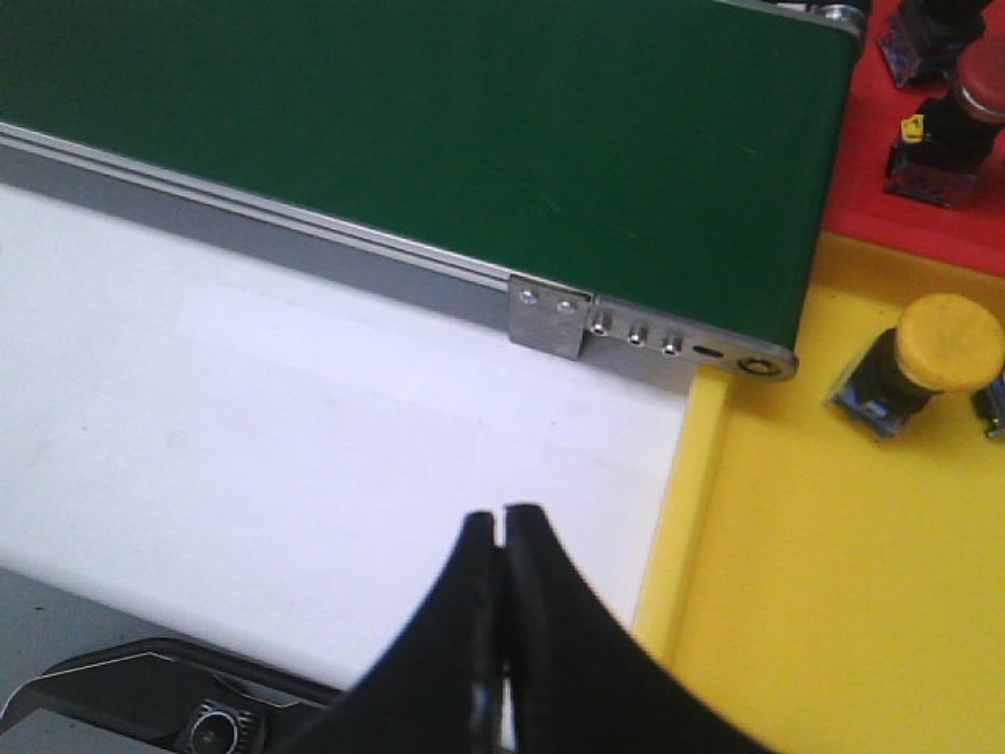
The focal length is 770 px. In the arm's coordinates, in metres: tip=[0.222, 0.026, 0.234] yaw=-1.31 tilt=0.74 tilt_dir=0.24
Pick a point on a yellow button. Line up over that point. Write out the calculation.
Yellow button: at (950, 341)
Going straight down, the gripper lands at: (510, 634)
Offset right in the image ≈ 0.161 m
Offset up in the image ≈ 0.094 m
Image right, in the arm's axes = (cos(yaw), sin(yaw)) = (cos(-1.31), sin(-1.31)) = (0.258, -0.966)
Image up, in the arm's axes = (-sin(yaw), cos(yaw)) = (0.966, 0.258)
Move = offset right · image right + offset up · image up = 0.161 · (0.258, -0.966) + 0.094 · (0.966, 0.258) = (0.132, -0.131) m
New position = tip + move = (0.222, 0.026) + (0.132, -0.131) = (0.354, -0.105) m
Length of the move = √(0.132² + (-0.131)²) = 0.186 m
Lined up before moving (within 0.02 m)? 0.186 ≥ 0.02, so no
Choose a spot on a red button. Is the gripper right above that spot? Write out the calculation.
Red button: at (982, 62)
Going straight down, the gripper lands at: (510, 634)
Offset right in the image ≈ 0.199 m
Offset up in the image ≈ 0.216 m
Image right, in the arm's axes = (cos(yaw), sin(yaw)) = (cos(-1.31), sin(-1.31)) = (0.258, -0.966)
Image up, in the arm's axes = (-sin(yaw), cos(yaw)) = (0.966, 0.258)
Move = offset right · image right + offset up · image up = 0.199 · (0.258, -0.966) + 0.216 · (0.966, 0.258) = (0.260, -0.137) m
New position = tip + move = (0.222, 0.026) + (0.260, -0.137) = (0.482, -0.111) m
Length of the move = √(0.260² + (-0.137)²) = 0.294 m
Lined up (within 0.02 m)? 0.294 ≥ 0.02, so no
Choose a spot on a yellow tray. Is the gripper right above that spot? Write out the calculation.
Yellow tray: at (825, 588)
Going straight down, the gripper lands at: (510, 634)
Offset right in the image ≈ 0.131 m
Offset up in the image ≈ 0.016 m
Image right, in the arm's axes = (cos(yaw), sin(yaw)) = (cos(-1.31), sin(-1.31)) = (0.258, -0.966)
Image up, in the arm's axes = (-sin(yaw), cos(yaw)) = (0.966, 0.258)
Move = offset right · image right + offset up · image up = 0.131 · (0.258, -0.966) + 0.016 · (0.966, 0.258) = (0.049, -0.122) m
New position = tip + move = (0.222, 0.026) + (0.049, -0.122) = (0.271, -0.096) m
Length of the move = √(0.049² + (-0.122)²) = 0.131 m
Lined up (within 0.02 m)? 0.131 ≥ 0.02, so no
